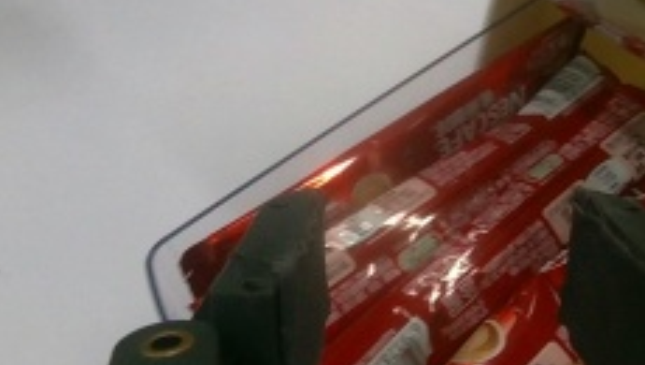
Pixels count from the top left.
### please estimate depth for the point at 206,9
The camera is separated from the point at 206,9 by 340 millimeters.

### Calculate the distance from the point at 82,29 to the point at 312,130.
A straight line from the point at 82,29 to the point at 312,130 would be 136 millimeters long.

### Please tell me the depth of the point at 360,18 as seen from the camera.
The camera sees the point at 360,18 at a depth of 343 millimeters.

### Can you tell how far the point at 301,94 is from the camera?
Measured from the camera, the point at 301,94 is 289 millimeters away.

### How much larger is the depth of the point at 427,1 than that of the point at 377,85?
Seen from the camera, the point at 427,1 lies further off than the point at 377,85 by about 64 millimeters.

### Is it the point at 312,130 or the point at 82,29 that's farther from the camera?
Comparing how far the point at 312,130 and the point at 82,29 are from the camera, the farther is the point at 82,29.

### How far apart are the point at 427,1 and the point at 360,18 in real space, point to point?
The segment joining the point at 427,1 and the point at 360,18 has a length of 48 millimeters.

